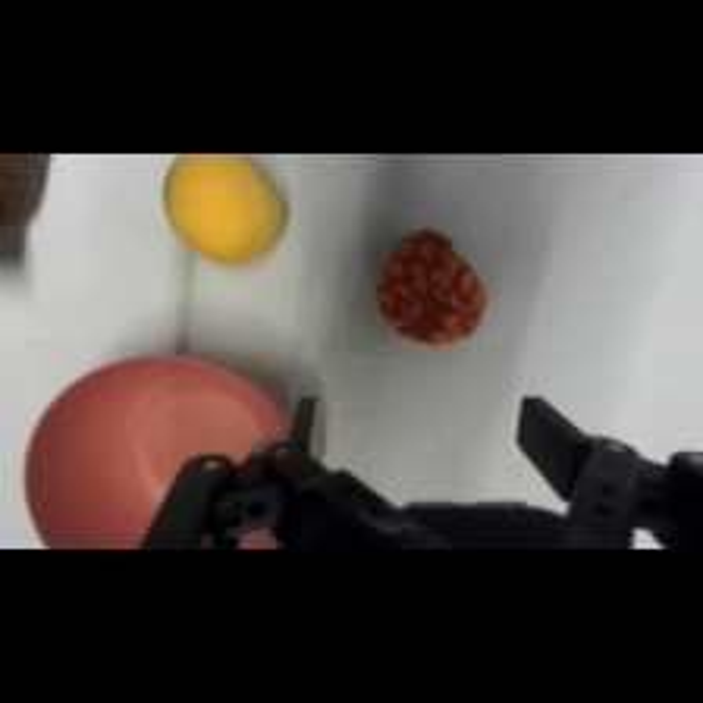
Q1. For an arm entering from the right edge of the camera's view, which of the red ball at x=431, y=290 or the plain yellow ball at x=224, y=205 is first in line? Format: JSON
A1. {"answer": "the red ball"}

Q2. Would the horizontal pixel coordinate of the centre be smaller than that of the plain yellow ball at x=224, y=205? Format: JSON
A2. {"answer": "no"}

